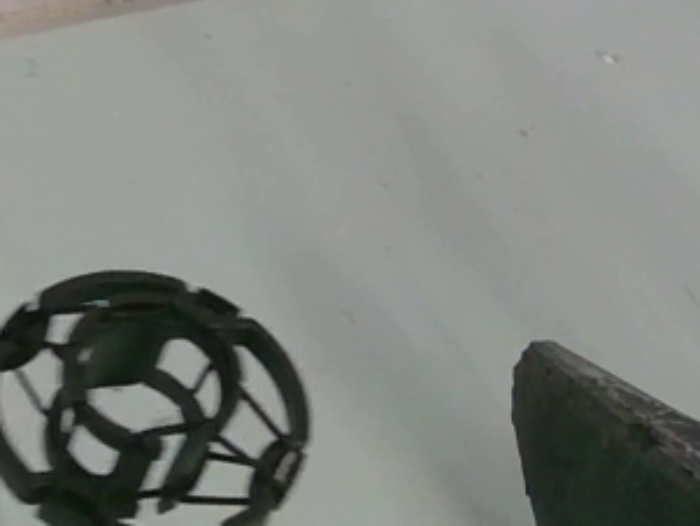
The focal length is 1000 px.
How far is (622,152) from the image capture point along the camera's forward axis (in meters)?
0.710

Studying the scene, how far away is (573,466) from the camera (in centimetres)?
12.8

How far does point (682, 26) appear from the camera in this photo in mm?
825

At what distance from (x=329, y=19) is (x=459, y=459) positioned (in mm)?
311

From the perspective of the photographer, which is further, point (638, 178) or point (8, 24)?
point (638, 178)

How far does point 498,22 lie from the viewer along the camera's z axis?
0.742 m

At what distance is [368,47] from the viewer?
674mm

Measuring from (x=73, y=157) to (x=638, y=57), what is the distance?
45.1 centimetres

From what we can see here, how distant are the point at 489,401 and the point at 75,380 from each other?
32.7 cm

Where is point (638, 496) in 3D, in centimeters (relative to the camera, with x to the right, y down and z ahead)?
(2.9, 2.4, 10.8)

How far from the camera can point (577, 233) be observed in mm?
650

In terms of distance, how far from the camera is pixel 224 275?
0.533m

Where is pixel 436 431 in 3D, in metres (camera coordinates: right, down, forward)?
(0.043, 0.087, 0.531)

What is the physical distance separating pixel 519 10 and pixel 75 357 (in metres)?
0.568

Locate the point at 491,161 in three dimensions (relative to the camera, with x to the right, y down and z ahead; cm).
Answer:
(8.9, -6.5, 65.8)

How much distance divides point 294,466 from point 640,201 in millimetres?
464

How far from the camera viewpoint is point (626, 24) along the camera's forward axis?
797 mm

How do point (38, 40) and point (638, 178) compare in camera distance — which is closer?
point (38, 40)

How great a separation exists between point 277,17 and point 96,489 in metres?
0.457

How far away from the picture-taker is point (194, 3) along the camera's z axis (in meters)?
0.637
